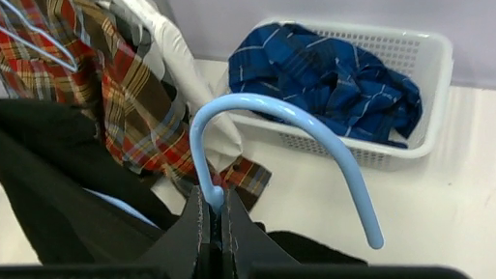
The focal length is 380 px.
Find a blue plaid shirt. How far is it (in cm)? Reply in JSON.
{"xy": [332, 78], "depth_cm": 59.0}
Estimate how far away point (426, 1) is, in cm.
60.9
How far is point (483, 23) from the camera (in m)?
0.60
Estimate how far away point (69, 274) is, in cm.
3.4
